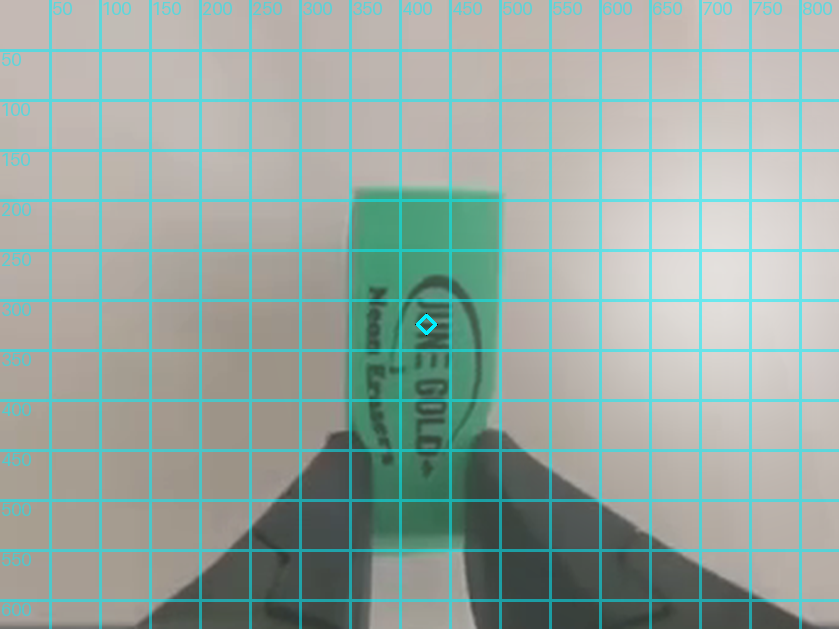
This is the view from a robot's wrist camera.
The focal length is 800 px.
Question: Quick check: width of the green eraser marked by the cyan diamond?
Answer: 1.9 cm

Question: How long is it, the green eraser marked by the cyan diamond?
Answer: 4.5 cm

